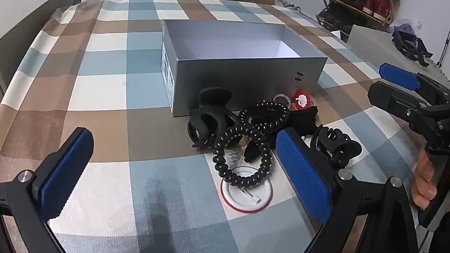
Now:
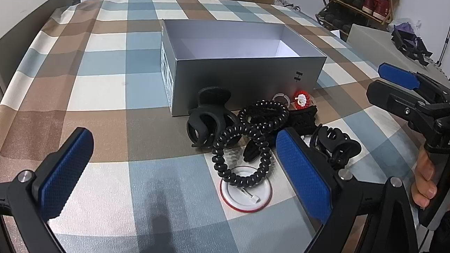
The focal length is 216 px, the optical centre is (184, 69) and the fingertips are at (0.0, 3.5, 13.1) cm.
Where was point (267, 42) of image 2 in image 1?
[268, 43]
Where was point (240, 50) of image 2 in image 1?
[241, 50]
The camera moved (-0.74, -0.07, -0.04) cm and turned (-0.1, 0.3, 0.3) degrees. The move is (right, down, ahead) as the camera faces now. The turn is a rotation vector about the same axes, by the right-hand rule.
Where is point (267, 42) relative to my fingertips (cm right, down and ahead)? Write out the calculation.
Match in image 1: (268, 43)
Lens distortion: small
With the camera's turn undone = (268, 43) rotated by (0.1, -0.3, -0.3) degrees = (267, 42)
Disparity in x = 267 − 267 = 0 px, too small to triangulate
Depth by eye ≈ 30.5 cm
Right of the camera ≈ 12.4 cm
Down from the camera ≈ -3.9 cm
Offset = (right, down, depth) − fingertips = (12.4, -3.9, 30.5) − (0.0, 3.5, 13.1) = (12.4, -7.4, 17.4) cm
Between the fingers? no
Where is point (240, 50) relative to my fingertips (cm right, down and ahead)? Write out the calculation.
Match in image 1: (241, 50)
Lens distortion: small
With the camera's turn undone = (241, 50) rotated by (0.1, -0.3, -0.3) degrees = (240, 49)
Disparity in y = 49 − 50 = -1 px, too small to triangulate
Depth by eye ≈ 30.2 cm
Right of the camera ≈ 8.0 cm
Down from the camera ≈ -2.7 cm
Offset = (right, down, depth) − fingertips = (8.0, -2.7, 30.2) − (0.0, 3.5, 13.1) = (8.0, -6.2, 17.1) cm
Between the fingers? no
